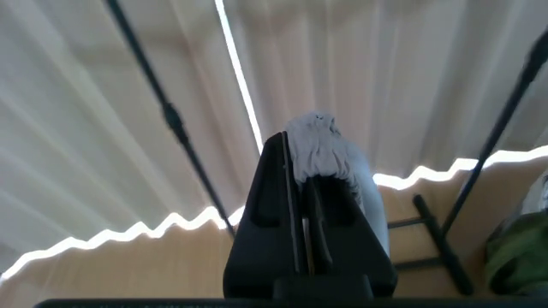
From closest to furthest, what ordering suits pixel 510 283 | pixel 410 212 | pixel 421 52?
pixel 510 283 → pixel 421 52 → pixel 410 212

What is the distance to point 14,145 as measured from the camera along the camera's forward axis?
2.987 ft

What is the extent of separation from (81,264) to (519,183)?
2.00m

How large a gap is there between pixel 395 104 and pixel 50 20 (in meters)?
1.00

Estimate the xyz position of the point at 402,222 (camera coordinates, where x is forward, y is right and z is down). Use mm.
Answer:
(1153, 556, 285)

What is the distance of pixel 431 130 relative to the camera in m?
1.04

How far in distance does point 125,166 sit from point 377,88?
3.080 feet

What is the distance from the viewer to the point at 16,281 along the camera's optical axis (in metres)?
1.28

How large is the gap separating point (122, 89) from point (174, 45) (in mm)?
218

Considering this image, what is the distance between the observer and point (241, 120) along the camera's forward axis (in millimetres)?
928

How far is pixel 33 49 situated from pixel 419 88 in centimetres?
110.8

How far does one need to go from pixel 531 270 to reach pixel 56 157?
1399 millimetres

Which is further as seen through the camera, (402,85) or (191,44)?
(402,85)

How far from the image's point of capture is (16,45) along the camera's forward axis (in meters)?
0.69

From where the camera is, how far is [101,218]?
4.084ft

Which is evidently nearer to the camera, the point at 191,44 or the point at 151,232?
the point at 191,44

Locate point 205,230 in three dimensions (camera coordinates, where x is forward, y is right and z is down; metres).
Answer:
(1.296, -0.300, 0.358)

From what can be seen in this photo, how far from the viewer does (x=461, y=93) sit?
92.9cm

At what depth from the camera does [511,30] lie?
2.566 feet

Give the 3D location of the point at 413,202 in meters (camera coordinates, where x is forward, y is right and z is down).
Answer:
(1.213, 0.638, 0.213)

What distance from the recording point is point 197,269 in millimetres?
1176

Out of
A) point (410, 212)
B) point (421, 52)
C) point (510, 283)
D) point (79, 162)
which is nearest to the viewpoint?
point (510, 283)

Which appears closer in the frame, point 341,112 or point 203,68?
point 203,68
